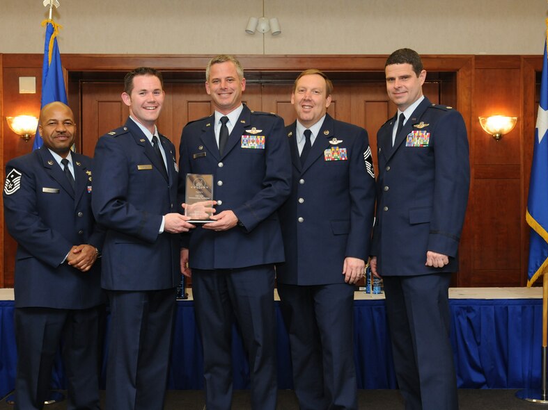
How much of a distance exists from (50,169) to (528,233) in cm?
425

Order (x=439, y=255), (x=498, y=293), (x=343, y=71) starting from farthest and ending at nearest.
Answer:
1. (x=343, y=71)
2. (x=498, y=293)
3. (x=439, y=255)

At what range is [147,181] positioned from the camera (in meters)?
2.68

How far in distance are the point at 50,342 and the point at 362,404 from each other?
1726 millimetres

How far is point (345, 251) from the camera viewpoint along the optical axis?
2.85 metres

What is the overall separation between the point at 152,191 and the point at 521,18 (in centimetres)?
432

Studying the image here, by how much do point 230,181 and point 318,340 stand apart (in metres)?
0.97

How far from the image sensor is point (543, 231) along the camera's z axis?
3466 millimetres

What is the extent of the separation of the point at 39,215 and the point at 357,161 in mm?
1622

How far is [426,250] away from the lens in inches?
103

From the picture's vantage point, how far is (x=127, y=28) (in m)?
5.29

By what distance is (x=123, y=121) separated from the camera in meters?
5.60

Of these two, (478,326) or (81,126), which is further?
(81,126)

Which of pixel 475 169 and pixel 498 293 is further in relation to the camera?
pixel 475 169

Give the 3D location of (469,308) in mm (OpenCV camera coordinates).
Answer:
(1183, 629, 3488)

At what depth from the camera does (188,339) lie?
3.47 m

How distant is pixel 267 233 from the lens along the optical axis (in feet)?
8.88

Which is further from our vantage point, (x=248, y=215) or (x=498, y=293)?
(x=498, y=293)

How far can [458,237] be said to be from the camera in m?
2.57

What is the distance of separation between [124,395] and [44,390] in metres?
0.53

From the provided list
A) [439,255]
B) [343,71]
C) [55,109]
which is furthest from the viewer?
[343,71]

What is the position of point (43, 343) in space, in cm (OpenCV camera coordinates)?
(-113, 68, 281)

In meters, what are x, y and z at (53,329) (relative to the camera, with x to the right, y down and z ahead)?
(-1.10, 0.62, 2.86)
